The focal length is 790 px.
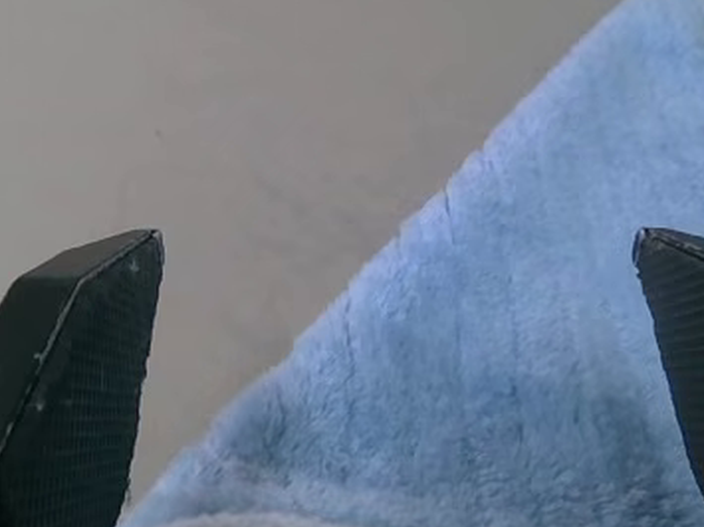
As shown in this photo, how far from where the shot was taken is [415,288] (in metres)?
0.14

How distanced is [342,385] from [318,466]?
13mm

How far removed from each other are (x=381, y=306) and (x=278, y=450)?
3.1 centimetres

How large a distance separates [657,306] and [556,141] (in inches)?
3.35

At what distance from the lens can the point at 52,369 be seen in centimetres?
6.7

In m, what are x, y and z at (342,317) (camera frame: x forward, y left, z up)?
(0.128, 0.002, -0.009)

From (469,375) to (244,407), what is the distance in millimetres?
35

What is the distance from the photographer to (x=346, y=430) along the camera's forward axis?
0.12 m

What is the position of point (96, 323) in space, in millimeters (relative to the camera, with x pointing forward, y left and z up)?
(78, 26, -6)

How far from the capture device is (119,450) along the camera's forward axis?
0.282ft

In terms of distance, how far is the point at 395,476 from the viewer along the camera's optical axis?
110 mm

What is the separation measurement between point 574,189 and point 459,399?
7.0cm

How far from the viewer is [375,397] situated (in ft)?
0.39

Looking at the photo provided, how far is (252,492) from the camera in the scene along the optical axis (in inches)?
4.18

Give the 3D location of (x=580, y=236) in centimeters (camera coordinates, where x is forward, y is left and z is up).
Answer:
(16.0, -4.6, 0.6)

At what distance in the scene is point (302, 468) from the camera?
0.361 feet

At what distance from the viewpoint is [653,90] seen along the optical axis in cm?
20.1

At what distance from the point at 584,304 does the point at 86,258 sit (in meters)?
0.09
